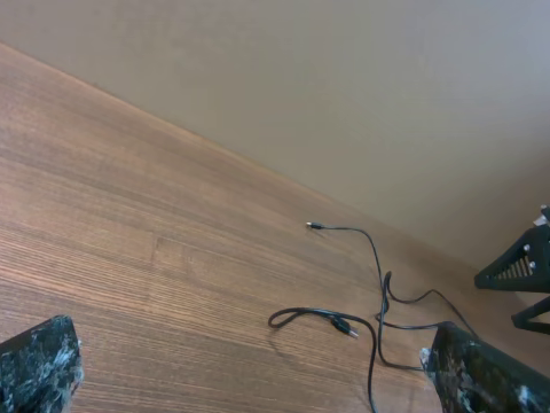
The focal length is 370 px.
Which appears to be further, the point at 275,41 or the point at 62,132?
the point at 275,41

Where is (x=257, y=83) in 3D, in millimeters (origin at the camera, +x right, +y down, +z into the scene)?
(-29, -193, 583)

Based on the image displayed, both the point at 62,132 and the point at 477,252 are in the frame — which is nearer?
the point at 62,132

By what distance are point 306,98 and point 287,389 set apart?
44.6 centimetres

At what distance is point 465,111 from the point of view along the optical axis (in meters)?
0.673

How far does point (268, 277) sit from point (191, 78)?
12.99 inches

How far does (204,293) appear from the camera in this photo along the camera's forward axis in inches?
13.60

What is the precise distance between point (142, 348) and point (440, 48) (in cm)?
60.1

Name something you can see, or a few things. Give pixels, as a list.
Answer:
- black cable [351, 327]

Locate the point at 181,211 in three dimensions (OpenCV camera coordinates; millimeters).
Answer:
(-108, 6, 423)

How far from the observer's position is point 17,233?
0.279 meters

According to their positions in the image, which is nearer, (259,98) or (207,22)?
(207,22)

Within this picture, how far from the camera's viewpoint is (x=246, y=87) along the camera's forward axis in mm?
583

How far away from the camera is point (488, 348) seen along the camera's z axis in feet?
0.260

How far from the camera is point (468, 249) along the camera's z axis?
902 mm

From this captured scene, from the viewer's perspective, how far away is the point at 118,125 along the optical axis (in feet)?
1.612

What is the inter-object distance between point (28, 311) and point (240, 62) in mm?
444

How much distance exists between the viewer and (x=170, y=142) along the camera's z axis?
1.760 ft
